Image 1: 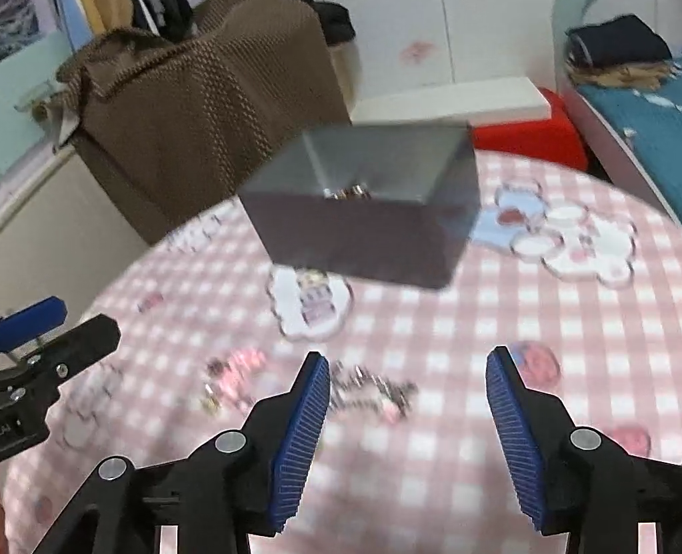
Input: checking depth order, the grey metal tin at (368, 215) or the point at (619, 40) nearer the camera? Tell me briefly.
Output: The grey metal tin at (368, 215), I think.
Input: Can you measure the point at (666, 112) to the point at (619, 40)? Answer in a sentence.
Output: They're about 29.0 cm apart.
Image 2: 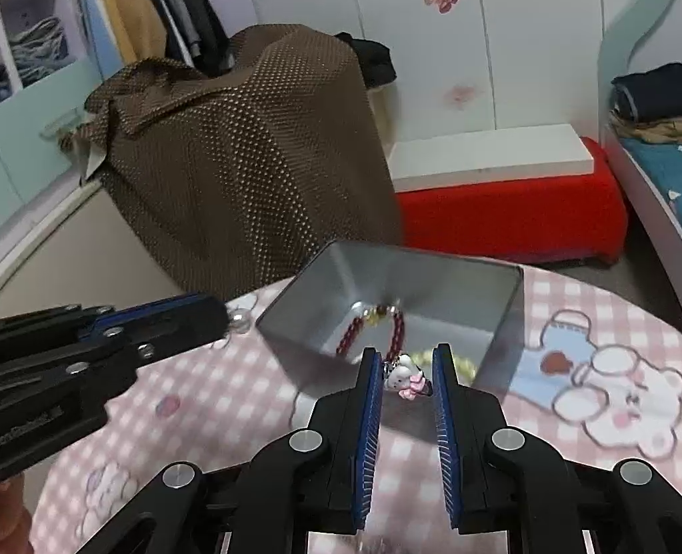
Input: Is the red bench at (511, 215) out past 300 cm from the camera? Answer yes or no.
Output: No
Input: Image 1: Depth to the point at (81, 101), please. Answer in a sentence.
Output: That's 77.7 cm.
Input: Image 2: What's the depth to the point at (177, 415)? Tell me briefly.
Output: Around 31.1 cm.
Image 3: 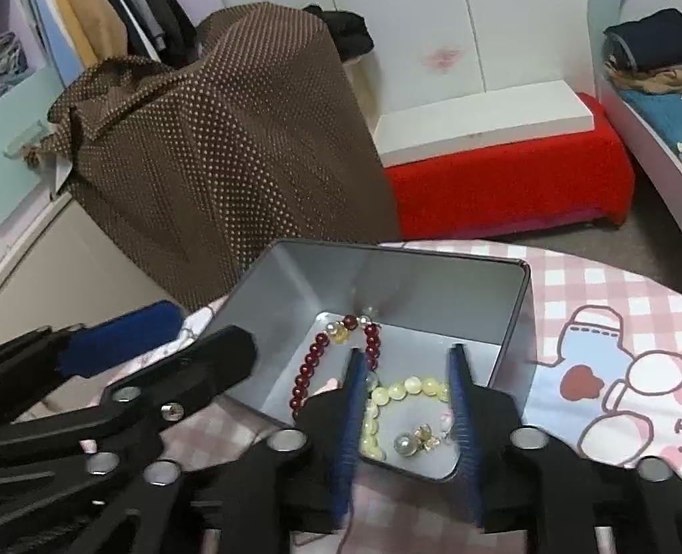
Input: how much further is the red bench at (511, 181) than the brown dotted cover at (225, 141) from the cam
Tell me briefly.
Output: by 40.7 cm
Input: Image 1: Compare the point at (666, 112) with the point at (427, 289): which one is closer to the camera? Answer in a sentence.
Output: The point at (427, 289) sits closer.
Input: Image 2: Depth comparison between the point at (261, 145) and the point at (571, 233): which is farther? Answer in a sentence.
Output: The point at (571, 233) is deeper.
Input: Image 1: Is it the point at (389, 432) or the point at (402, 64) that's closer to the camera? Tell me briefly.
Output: Closer: the point at (389, 432)
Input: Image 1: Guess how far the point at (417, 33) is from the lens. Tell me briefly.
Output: About 123.8 cm.
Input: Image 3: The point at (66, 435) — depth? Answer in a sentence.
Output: I'd estimate 7.9 cm.
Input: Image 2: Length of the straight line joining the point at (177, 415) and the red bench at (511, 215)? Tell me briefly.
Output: Estimated: 107.3 cm.
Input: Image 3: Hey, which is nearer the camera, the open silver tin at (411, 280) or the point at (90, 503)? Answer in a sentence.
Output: The point at (90, 503) is closer.
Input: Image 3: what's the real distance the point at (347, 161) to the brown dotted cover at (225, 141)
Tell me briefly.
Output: 37.7 cm or so.
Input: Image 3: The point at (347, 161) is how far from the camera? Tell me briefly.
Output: Depth: 94.2 cm.
